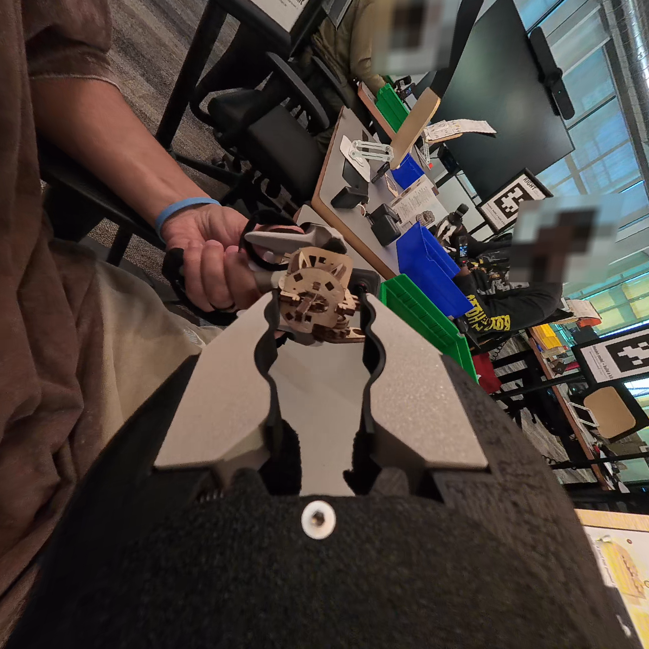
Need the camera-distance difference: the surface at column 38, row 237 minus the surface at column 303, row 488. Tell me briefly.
-3.7 inches, approximately.

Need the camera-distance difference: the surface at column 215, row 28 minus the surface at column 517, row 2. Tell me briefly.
-119.1 inches, approximately.

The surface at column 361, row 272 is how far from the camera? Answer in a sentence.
It's about 11.8 inches away.

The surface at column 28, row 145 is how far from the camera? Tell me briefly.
Approximately 7.9 inches.

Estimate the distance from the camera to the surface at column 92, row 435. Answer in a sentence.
The depth is 9.4 inches.

